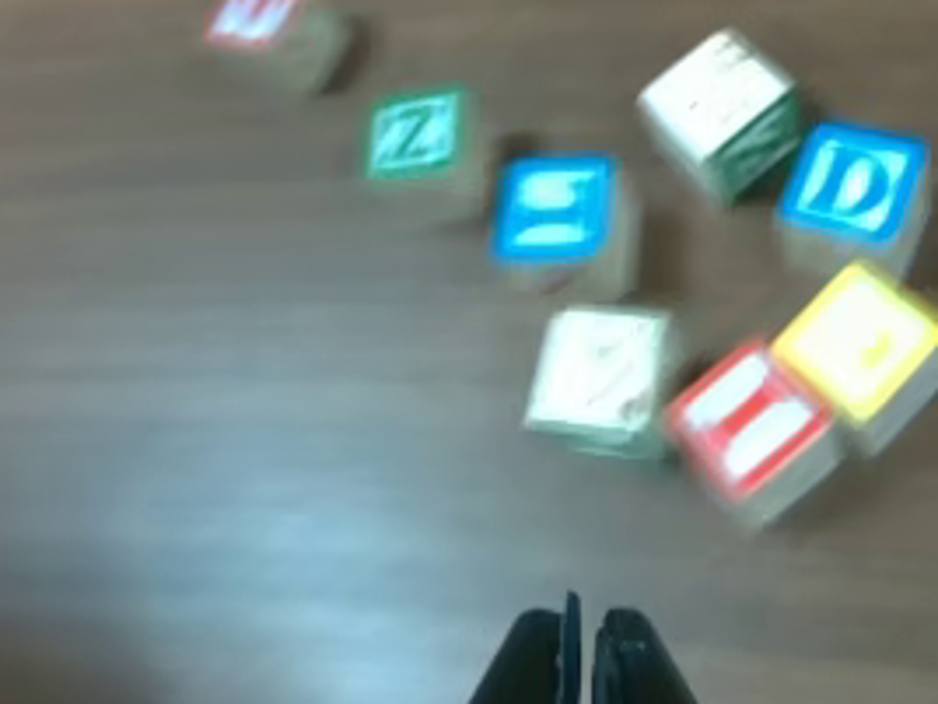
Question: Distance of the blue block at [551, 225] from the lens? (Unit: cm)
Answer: 31.0

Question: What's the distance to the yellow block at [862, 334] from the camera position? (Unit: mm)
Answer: 269

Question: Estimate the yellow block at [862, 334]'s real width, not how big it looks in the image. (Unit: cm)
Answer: 2.8

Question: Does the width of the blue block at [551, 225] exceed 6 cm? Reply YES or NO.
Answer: NO

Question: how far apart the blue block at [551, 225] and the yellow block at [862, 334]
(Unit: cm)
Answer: 8.9

